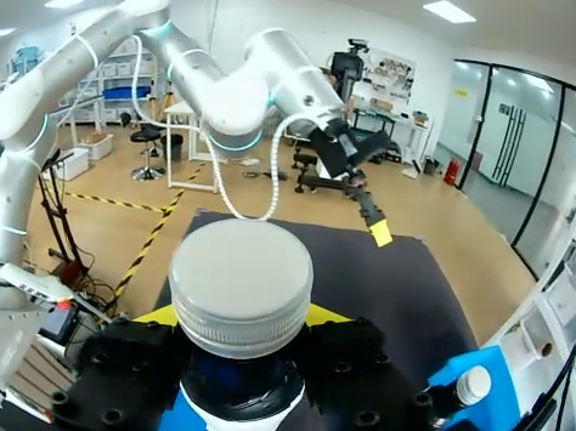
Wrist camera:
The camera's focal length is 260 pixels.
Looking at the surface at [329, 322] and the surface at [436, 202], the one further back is the surface at [436, 202].
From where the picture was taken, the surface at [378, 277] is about 0.566 metres away.
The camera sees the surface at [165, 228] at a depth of 1.653 metres.
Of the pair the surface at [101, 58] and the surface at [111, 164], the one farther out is the surface at [111, 164].
